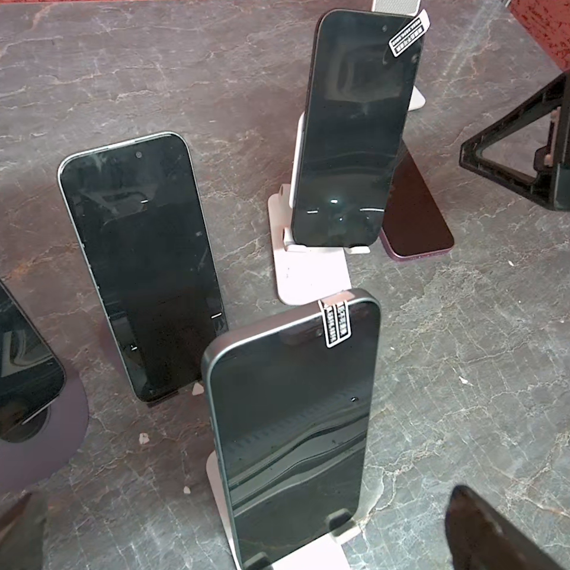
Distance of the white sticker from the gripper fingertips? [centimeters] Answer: ~27.2 cm
